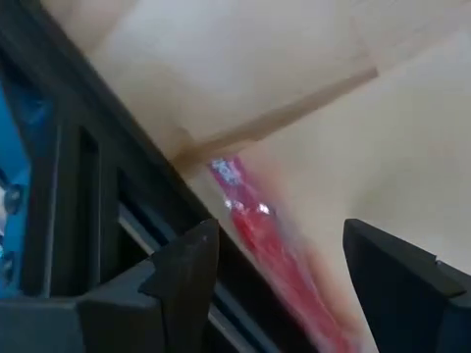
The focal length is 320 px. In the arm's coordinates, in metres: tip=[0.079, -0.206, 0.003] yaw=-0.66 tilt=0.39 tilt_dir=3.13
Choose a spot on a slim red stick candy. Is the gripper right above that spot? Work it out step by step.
Slim red stick candy: pixel (270, 240)
Going straight down, the gripper lands at: (298, 202)
Gap right in the image ≈ -0.012 m
Gap up in the image ≈ -0.024 m
Image right, in the arm's axes = (cos(yaw), sin(yaw)) = (cos(-0.66), sin(-0.66)) = (0.790, -0.613)
Image up, in the arm's axes = (-sin(yaw), cos(yaw)) = (0.613, 0.790)
Move = gap right × image right + gap up × image up = -0.012 × (0.790, -0.613) + (-0.024) × (0.613, 0.790) = (-0.024, -0.012) m
Goal = tip + move = (0.079, -0.206) + (-0.024, -0.012) = (0.055, -0.218) m
Length of the move = √((-0.024)² + (-0.012)²) = 0.027 m
Lined up (within 0.02 m)? 0.027 ≥ 0.02, so no
